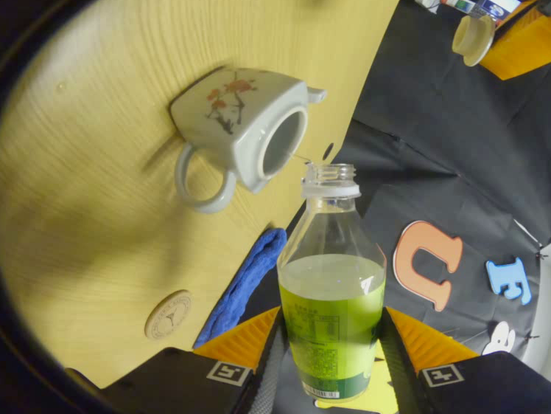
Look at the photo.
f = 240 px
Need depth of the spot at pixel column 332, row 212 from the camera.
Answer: 4.7 inches.
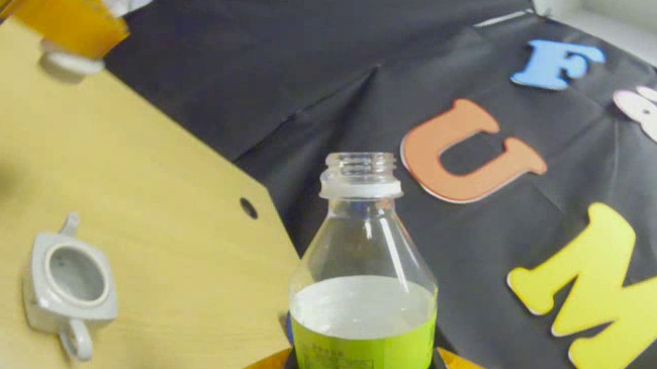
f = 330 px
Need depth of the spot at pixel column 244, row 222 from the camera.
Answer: 27.6 inches.
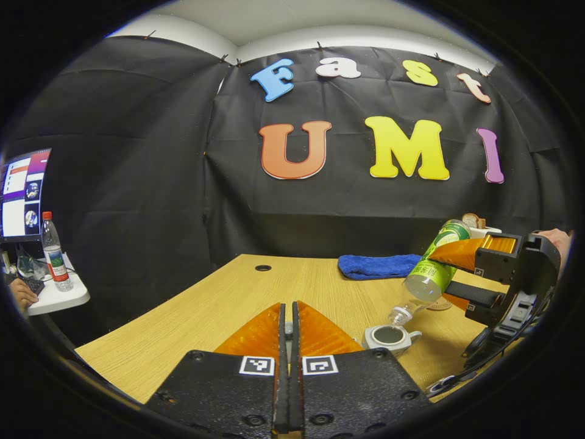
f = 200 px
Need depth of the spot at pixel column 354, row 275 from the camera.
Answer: 19.2 inches.
